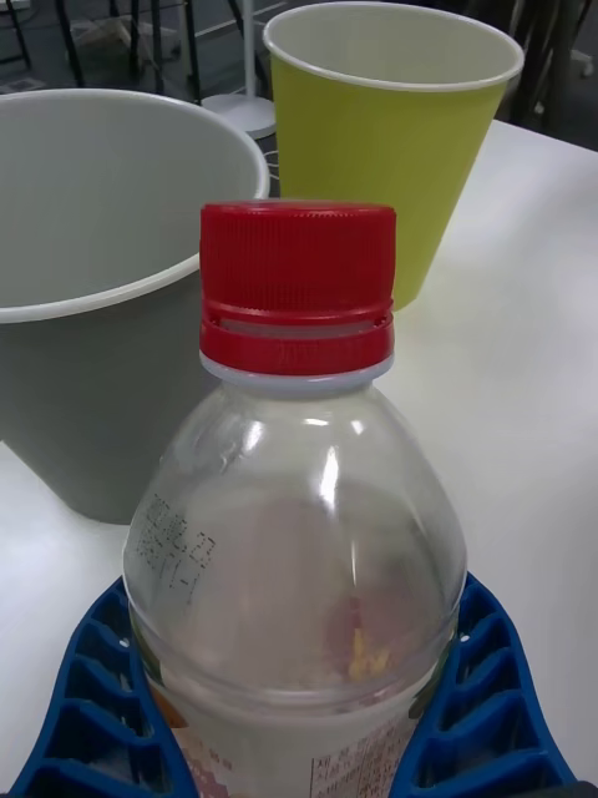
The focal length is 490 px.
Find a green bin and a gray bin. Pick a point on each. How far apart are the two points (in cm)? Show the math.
Green bin: pixel (388, 139), depth: about 36.3 cm
Gray bin: pixel (101, 313), depth: about 19.1 cm
Offset across the image: about 21.7 cm
Depth offset = 36.3 - 19.1 = 17.2 cm
Distance = sqrt(offset across the image^2 + depth offset^2) = sqrt(21.7^2 + 17.2^2) = 27.7 cm
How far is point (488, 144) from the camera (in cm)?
80.7
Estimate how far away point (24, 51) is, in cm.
295.9
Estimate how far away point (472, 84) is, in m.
0.337
